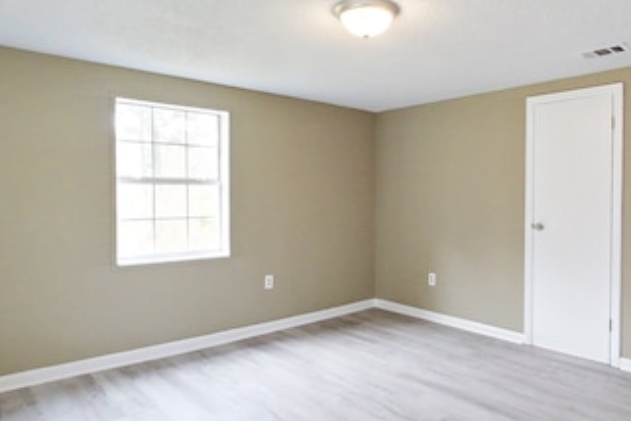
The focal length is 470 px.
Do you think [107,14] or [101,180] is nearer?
[107,14]

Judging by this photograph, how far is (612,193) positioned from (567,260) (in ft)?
2.14

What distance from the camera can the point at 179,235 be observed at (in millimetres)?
4215

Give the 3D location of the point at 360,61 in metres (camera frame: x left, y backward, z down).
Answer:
(-0.36, -3.43, -1.10)

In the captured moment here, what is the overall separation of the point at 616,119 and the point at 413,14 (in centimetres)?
202

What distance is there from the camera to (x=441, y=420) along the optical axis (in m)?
2.72

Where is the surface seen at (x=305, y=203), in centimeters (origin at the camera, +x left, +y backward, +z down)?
(7, -488, -8)

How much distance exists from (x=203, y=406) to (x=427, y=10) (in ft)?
8.81

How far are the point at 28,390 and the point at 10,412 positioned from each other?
1.07ft

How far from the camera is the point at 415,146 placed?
4.99 metres

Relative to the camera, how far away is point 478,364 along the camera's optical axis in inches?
141

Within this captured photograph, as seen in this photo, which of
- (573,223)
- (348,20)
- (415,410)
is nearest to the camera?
(348,20)

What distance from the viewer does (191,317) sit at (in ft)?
13.6

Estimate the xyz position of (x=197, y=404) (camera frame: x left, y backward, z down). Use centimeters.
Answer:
(72, -306, 122)

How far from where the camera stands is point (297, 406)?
2972 mm

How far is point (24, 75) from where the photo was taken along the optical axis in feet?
11.2

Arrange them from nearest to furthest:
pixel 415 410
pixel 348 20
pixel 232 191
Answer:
pixel 348 20
pixel 415 410
pixel 232 191

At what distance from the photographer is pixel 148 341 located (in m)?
3.94

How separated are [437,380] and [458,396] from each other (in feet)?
0.92

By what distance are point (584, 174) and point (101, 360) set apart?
4034 mm

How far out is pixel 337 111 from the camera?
16.7 ft

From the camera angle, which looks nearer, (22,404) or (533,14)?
(533,14)

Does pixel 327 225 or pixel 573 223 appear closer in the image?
pixel 573 223
